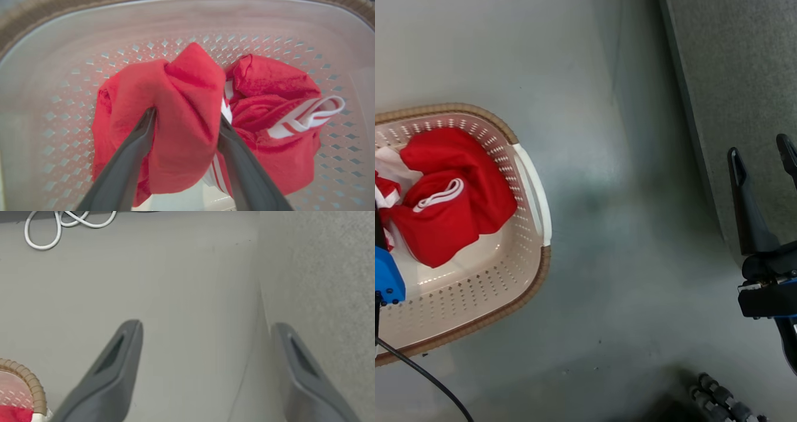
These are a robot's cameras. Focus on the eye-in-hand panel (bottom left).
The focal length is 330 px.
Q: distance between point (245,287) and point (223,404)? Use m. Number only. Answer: 0.218
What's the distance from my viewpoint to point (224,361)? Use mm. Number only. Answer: 481
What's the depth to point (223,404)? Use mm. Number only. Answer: 441
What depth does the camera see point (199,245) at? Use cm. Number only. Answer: 63.8
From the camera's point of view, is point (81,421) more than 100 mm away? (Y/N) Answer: N
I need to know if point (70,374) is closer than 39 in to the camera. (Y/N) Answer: Y
